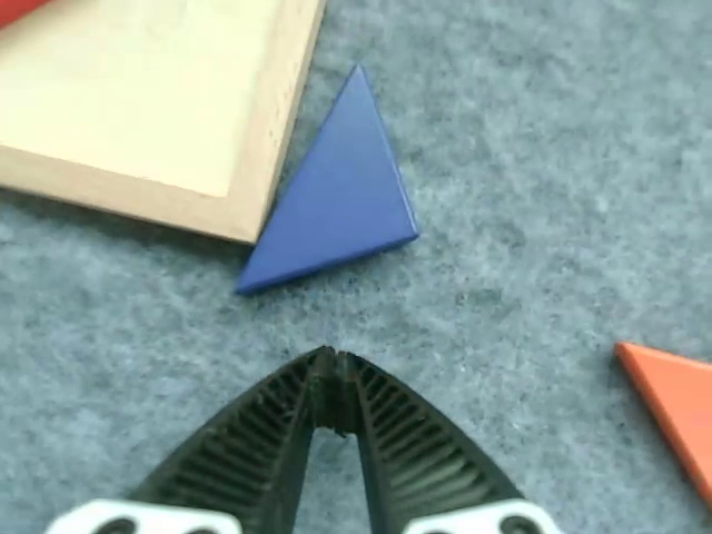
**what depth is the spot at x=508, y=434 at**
12.8 cm from the camera.

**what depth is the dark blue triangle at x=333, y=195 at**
12.4 cm from the camera.

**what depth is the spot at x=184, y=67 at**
13.4 cm from the camera.

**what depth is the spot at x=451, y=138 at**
13.5 cm from the camera.

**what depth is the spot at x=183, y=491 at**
7.9 cm from the camera.

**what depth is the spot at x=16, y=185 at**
12.3 cm from the camera.

